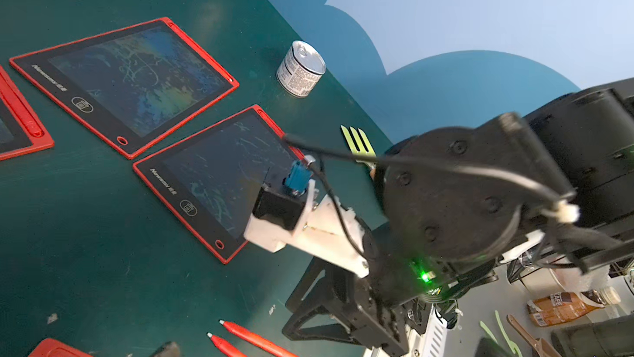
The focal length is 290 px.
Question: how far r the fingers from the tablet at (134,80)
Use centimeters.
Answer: 39.4

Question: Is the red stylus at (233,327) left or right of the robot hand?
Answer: left

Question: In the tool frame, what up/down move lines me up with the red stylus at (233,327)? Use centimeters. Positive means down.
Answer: 17.0

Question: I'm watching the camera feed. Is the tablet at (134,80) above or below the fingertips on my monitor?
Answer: above

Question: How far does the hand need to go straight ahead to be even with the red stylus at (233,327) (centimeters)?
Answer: 13.7

